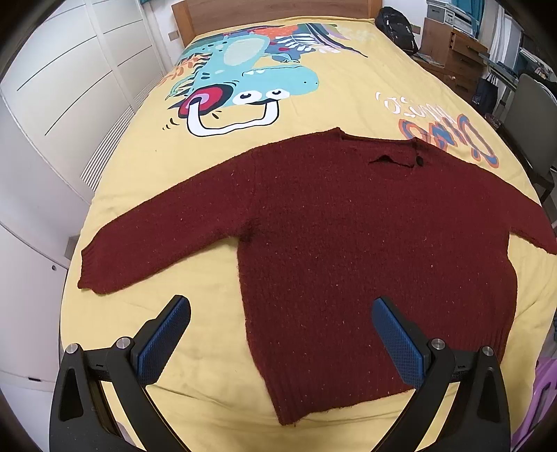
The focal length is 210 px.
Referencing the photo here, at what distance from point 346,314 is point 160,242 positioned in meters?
0.300

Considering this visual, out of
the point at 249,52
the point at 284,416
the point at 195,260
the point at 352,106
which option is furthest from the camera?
the point at 249,52

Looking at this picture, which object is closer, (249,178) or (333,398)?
(333,398)

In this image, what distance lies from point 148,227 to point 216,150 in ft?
0.799

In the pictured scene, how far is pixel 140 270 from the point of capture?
0.300 metres

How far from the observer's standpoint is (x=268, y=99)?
1.762 feet

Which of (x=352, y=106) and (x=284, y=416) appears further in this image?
(x=352, y=106)

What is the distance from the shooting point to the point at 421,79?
1.993 feet

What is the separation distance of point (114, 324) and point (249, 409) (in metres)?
0.271

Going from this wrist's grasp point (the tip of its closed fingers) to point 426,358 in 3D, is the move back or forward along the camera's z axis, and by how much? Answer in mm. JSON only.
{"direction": "back", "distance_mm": 74}

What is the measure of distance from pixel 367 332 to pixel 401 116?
56.2 centimetres

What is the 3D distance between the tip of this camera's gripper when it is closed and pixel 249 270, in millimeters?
154

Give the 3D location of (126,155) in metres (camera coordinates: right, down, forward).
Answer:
(-0.506, -0.262, 0.531)

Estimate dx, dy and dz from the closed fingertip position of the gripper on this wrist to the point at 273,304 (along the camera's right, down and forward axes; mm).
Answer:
(-9, 52, 128)

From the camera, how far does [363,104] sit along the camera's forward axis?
495 mm

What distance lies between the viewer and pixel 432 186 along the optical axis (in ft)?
1.109

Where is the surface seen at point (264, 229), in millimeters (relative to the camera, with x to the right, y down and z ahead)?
(-22, -8, 298)

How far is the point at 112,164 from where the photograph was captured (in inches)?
20.42

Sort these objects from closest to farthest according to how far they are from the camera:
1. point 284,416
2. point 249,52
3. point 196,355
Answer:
1. point 284,416
2. point 196,355
3. point 249,52

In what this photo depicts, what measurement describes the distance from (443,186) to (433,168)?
4.8 cm

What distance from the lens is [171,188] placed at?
0.355m

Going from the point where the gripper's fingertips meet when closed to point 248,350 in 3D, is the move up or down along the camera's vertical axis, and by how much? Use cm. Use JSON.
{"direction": "down", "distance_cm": 11.2}

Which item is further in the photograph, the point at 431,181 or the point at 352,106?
the point at 352,106

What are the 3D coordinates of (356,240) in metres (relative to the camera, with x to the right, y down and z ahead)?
(0.104, 0.007, 0.282)

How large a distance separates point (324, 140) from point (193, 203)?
260 millimetres

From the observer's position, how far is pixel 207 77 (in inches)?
27.15

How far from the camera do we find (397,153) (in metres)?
0.365
